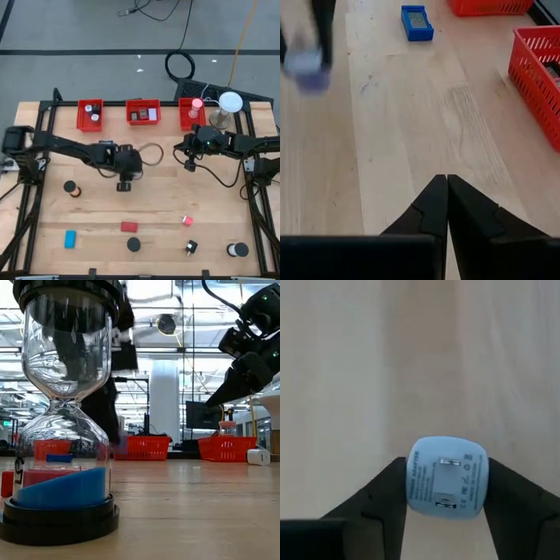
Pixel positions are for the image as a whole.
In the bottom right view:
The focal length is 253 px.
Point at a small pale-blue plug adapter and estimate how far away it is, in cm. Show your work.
Pixel: (447, 475)
Opposite edges: (406, 473), (487, 481)
Span in pixels = √((487 − 406)² + (481 − 473)²) = 81 px
True span ≈ 2.9 cm
Distance from the camera = focal length × true span / span in pixels = 253 × 2.9 / 81 = 9.1 cm
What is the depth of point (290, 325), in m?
0.168
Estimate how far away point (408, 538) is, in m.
0.136
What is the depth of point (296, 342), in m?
0.166
